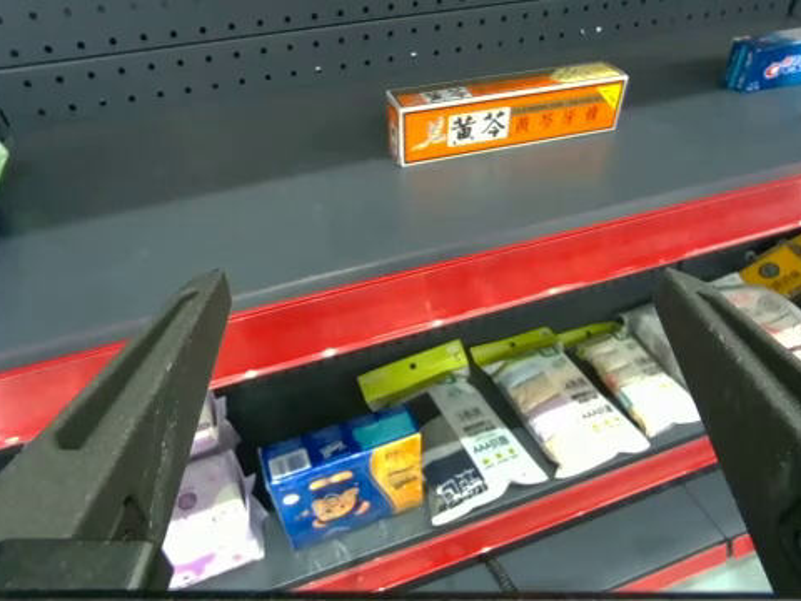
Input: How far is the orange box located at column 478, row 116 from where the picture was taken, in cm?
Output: 41.0 cm
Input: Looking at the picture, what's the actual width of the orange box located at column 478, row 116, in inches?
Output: 2.0 in
